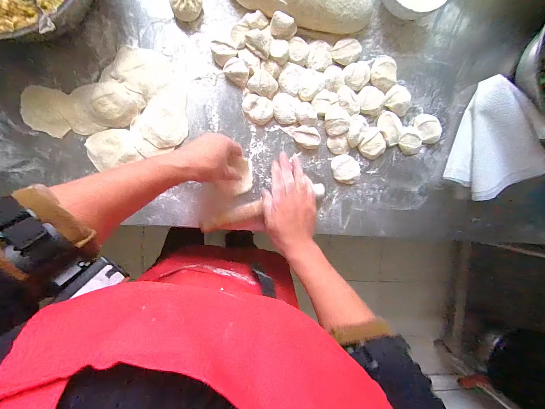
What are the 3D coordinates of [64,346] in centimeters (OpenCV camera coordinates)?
(-10.3, 7.0, 12.6)

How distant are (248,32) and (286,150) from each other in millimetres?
191

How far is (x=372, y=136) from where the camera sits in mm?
444

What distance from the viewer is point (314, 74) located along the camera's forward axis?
42.9 cm

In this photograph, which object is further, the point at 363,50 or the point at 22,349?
the point at 363,50

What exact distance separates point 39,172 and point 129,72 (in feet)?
0.696

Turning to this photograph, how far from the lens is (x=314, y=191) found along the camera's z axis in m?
0.433

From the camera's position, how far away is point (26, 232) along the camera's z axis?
206 mm

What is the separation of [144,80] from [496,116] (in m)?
0.589

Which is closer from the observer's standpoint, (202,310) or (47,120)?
(202,310)

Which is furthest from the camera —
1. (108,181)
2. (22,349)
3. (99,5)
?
(99,5)

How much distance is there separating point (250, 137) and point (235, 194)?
101 millimetres

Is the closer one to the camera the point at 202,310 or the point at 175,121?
the point at 202,310

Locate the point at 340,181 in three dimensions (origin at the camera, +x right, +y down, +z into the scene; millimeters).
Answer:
(121, -41, 451)

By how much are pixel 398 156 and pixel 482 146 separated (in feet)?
0.477

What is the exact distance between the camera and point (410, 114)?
462 mm

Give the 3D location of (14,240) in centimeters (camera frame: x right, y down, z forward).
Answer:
(-20.4, 2.9, 20.0)

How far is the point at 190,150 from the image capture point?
0.325 meters

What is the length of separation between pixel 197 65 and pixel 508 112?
527 mm

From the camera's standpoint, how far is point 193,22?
0.406m

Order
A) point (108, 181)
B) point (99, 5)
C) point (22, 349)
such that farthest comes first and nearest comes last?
point (99, 5)
point (108, 181)
point (22, 349)

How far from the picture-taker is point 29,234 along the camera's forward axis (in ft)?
0.678

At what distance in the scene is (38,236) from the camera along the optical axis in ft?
0.689
